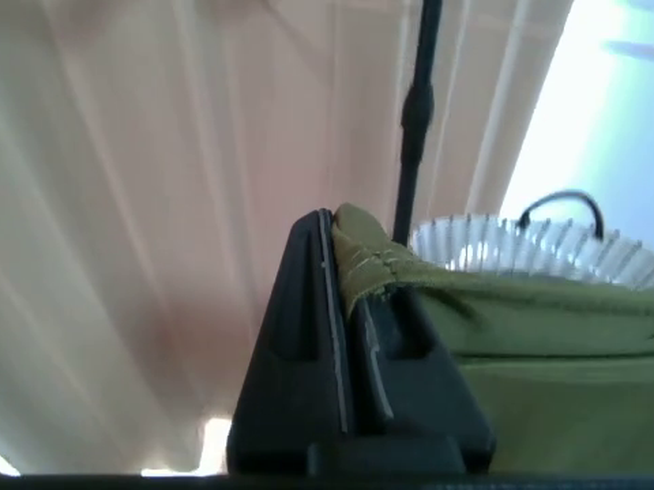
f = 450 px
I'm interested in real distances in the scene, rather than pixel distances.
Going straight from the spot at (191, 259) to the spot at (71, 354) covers 22 centimeters.
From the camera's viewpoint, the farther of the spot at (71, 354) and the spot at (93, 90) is the spot at (71, 354).
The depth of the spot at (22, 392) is 57 centimeters.
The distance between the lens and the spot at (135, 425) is 77 centimeters.
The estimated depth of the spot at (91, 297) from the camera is 54 centimeters.
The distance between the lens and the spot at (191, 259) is 66 centimeters.
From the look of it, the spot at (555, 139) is 128 centimeters from the camera.
